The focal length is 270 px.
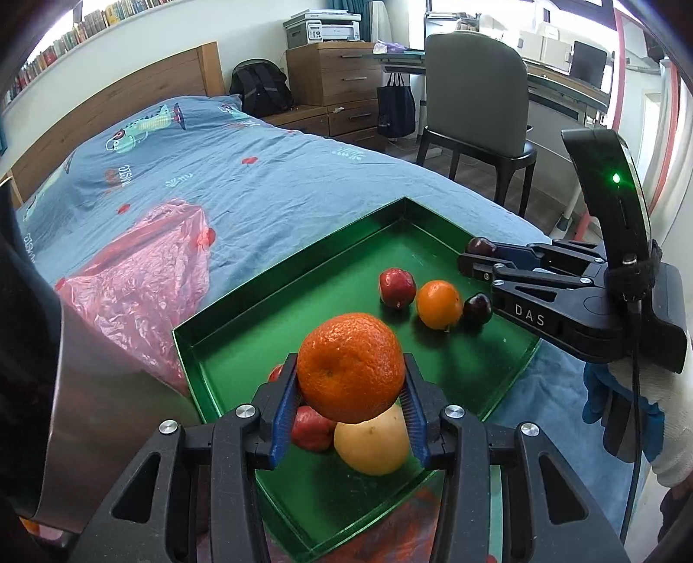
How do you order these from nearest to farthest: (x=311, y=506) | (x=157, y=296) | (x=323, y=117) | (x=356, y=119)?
1. (x=311, y=506)
2. (x=157, y=296)
3. (x=323, y=117)
4. (x=356, y=119)

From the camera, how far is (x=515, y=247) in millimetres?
173

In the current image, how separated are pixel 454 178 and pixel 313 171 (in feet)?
4.033

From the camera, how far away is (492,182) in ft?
4.625

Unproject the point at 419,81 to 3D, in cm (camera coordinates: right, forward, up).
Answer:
(45.7, 125.9, 135.1)

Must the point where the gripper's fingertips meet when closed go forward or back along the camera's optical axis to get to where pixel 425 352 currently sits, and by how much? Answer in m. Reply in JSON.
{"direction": "forward", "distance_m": 0.080}

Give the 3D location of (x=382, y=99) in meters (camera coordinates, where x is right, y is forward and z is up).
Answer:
(0.194, 1.193, 1.079)

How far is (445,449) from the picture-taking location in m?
0.060

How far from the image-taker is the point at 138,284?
27.4 cm

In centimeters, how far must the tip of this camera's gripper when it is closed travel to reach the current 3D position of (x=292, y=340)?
10.7

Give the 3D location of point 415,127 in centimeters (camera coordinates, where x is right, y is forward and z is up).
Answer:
(42.7, 140.8, 104.0)

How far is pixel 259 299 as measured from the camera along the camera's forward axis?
252 mm

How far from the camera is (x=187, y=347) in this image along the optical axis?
21.6cm

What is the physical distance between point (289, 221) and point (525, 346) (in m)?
0.309

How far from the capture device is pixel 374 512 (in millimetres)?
133

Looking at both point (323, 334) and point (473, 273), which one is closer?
point (323, 334)

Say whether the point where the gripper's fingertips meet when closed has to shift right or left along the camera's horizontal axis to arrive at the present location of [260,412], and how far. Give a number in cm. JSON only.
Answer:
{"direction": "left", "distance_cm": 2.7}

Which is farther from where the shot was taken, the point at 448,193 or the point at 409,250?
the point at 448,193

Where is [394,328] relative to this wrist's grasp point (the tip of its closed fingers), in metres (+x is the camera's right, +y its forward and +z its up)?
(0.041, 0.096, 0.004)

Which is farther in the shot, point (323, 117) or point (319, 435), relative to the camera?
point (323, 117)

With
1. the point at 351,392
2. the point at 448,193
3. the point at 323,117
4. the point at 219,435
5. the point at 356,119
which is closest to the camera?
the point at 219,435

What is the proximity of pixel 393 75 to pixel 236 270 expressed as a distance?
59.98 inches

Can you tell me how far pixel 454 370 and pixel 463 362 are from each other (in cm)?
1.1

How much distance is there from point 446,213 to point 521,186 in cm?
149.2

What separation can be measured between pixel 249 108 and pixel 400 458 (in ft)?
5.206

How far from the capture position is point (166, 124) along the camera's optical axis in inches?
28.74

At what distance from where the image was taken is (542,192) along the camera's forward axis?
1196 mm
